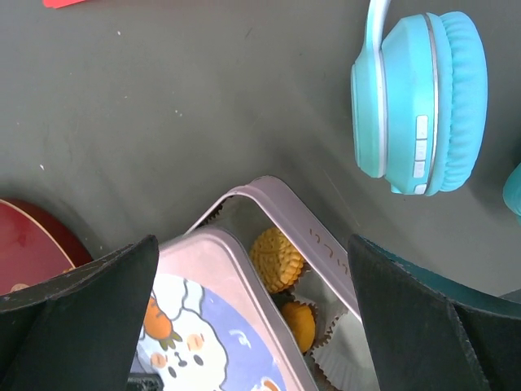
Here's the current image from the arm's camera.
Question: Is the Euclidean distance from the gripper fingertips to the yellow-orange cookie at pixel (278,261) greater than 32 millimeters? True or false?
Answer: True.

Question: To keep away from the tin lid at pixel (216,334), should the gripper head left or head right?
Answer: Right.

Question: Which way, up or down in the image, would the yellow-orange cookie have to slide to end up at the tin lid?
Answer: Down.

